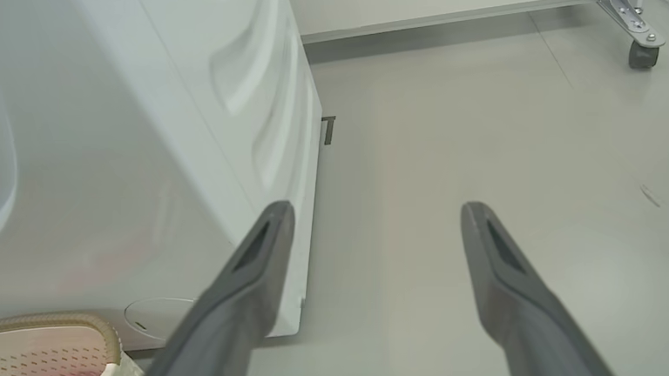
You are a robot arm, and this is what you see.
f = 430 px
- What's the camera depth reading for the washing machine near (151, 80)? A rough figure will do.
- 27 centimeters
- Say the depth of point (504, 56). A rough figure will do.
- 83 centimeters
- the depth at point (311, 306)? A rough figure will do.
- 52 centimeters
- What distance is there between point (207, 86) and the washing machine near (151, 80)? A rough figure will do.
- 8 centimeters
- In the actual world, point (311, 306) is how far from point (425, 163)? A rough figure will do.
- 29 centimeters
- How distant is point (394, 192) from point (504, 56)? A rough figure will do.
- 41 centimeters
